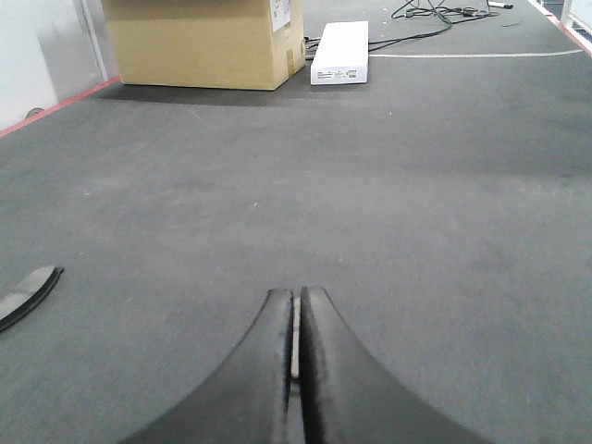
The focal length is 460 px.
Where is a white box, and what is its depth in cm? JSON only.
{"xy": [341, 54], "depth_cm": 121.2}
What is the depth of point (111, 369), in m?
0.423
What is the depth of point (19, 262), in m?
0.581
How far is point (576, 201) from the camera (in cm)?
60.8
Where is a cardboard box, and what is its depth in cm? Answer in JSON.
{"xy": [199, 42], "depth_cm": 113.3}
